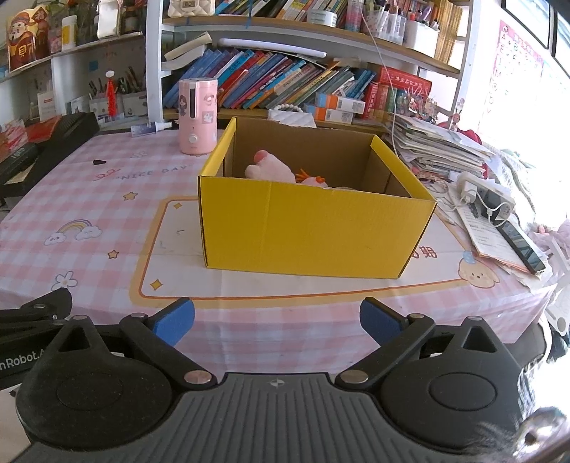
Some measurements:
<question>distance from camera to the pink plush toy at column 267, row 167?</question>
<answer>About 33.8 cm.</answer>
<question>how far away is the open yellow cardboard box at column 314, row 224 from the camera in this shot</question>
<answer>About 25.2 cm.</answer>
<question>how about the white power strip at column 490, row 184, is it farther than 40 cm from the camera</question>
<answer>Yes.</answer>
<question>Pick the farther one: the spot at pixel column 350, row 416 or the spot at pixel column 61, row 305.</question>
<answer>The spot at pixel column 61, row 305.</answer>
<question>Of the spot at pixel column 124, row 342 and the spot at pixel column 325, row 110, which is a longer way from the camera?</question>
<answer>The spot at pixel column 325, row 110.</answer>
<question>Which is farther out, the spot at pixel column 296, row 41 or the spot at pixel column 477, row 326?</question>
<answer>The spot at pixel column 296, row 41.</answer>
<question>Can you tell if the spot at pixel column 351, row 311 is more than 20 cm away from the camera?</question>
<answer>Yes.</answer>
